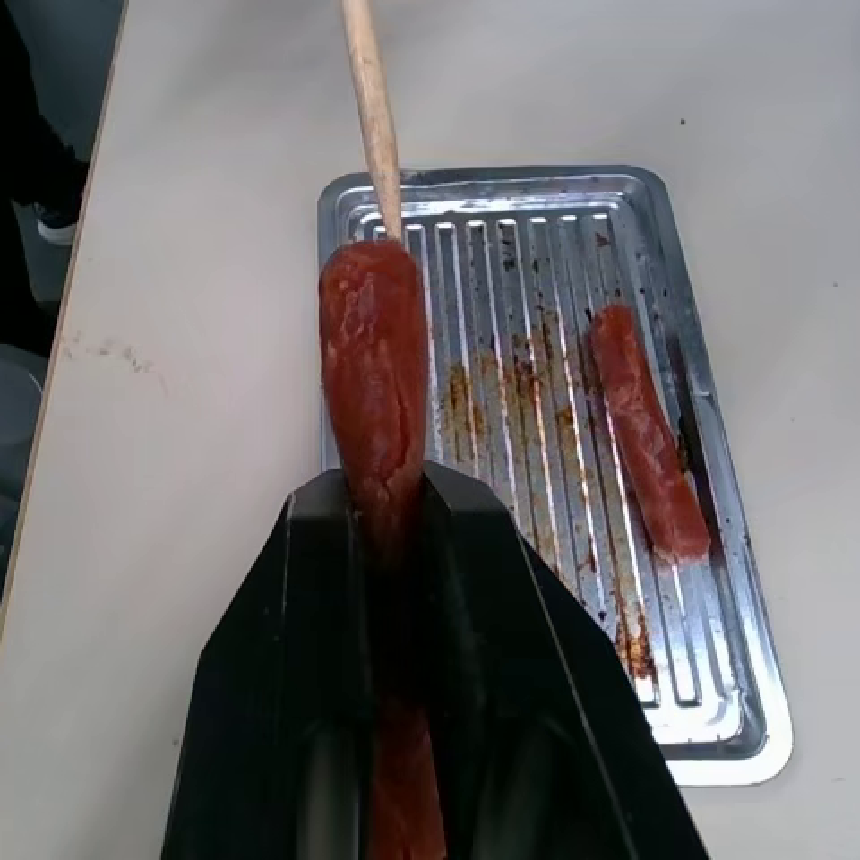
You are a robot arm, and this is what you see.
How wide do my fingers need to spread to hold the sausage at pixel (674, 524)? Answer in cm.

From the image, the width of the sausage at pixel (674, 524) is estimated at 1.8 cm.

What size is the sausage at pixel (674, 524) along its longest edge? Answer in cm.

The estimate for the length of the sausage at pixel (674, 524) is 9.2 cm.

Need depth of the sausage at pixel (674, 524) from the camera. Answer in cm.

The sausage at pixel (674, 524) sits 23.8 cm from the camera.

